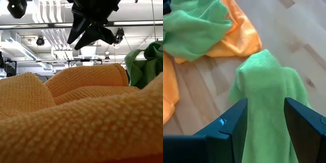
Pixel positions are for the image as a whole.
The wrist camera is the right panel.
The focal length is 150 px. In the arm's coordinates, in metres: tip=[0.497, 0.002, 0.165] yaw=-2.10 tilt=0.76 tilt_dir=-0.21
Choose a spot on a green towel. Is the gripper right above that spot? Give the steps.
Green towel: at (265, 86)
Where the gripper would land: (287, 122)
Offset right in the image ~ -0.027 m
Offset up in the image ~ 0.052 m
Image right, in the arm's axes = (cos(yaw), sin(yaw)) = (cos(-2.10), sin(-2.10)) = (-0.505, -0.863)
Image up, in the arm's axes = (-sin(yaw), cos(yaw)) = (0.863, -0.505)
Move = offset right * image right + offset up * image up = -0.027 * (-0.505, -0.863) + 0.052 * (0.863, -0.505) = (0.059, -0.003) m
Goal = tip + move = (0.497, 0.002) + (0.059, -0.003) = (0.556, -0.001) m
Length of the move = sqrt(0.059**2 + (-0.003)**2) = 0.059 m
Lined up (within 0.02 m)? 0.059 >= 0.02, so no
